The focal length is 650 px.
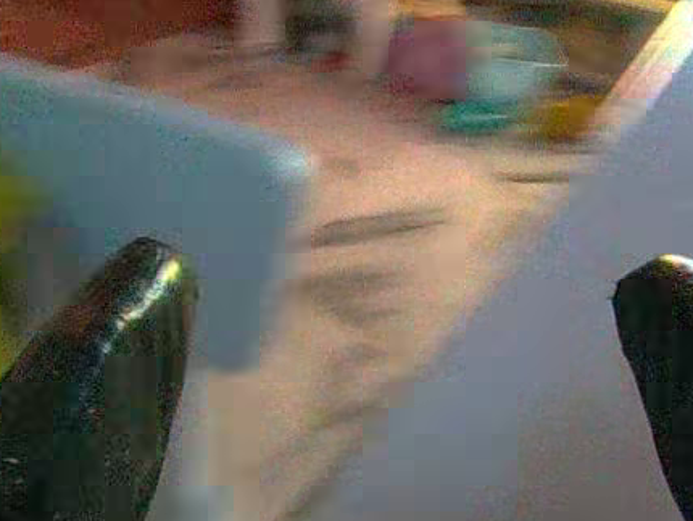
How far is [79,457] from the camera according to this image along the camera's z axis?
0.063 meters

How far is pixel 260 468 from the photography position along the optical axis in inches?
36.11

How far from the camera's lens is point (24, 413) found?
6.1 centimetres

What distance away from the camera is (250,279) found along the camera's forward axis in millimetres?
413

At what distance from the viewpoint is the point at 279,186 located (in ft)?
1.249

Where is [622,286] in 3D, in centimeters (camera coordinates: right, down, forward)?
(4.3, 0.4, 10.1)

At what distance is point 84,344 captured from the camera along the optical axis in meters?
0.069

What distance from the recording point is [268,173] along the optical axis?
38.0 centimetres

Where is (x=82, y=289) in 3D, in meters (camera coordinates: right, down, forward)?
(-0.032, 0.003, 0.079)

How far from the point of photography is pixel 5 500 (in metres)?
0.055

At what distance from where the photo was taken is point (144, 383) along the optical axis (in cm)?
8.0
